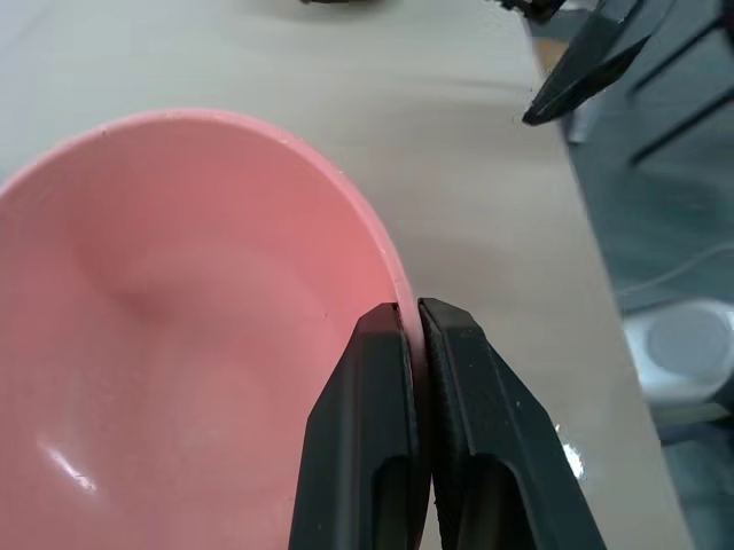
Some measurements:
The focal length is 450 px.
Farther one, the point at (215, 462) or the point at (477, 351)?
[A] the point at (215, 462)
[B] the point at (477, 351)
A
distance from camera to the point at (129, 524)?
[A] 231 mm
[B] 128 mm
B
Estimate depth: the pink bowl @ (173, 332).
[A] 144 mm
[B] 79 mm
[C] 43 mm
A
